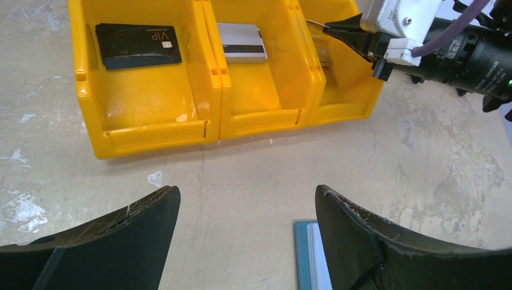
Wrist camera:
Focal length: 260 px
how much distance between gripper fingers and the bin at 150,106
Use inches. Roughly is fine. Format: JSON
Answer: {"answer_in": 8}
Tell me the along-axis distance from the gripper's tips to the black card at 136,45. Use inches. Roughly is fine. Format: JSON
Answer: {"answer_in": 8}
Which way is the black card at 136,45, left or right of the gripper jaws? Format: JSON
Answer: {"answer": "left"}
